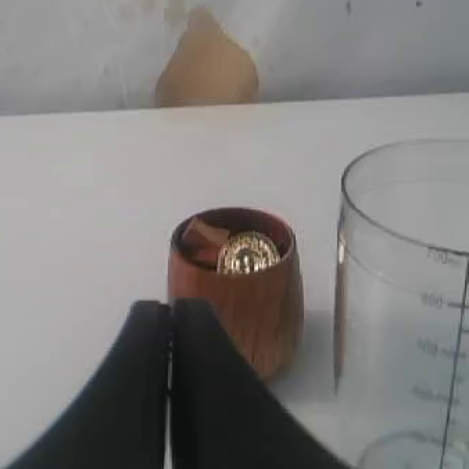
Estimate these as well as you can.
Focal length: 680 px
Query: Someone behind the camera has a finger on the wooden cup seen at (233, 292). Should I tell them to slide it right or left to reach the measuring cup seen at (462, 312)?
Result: right
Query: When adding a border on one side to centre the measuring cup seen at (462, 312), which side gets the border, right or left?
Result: right
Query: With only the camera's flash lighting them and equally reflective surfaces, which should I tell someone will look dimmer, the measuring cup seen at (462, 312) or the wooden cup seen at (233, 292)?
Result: the wooden cup
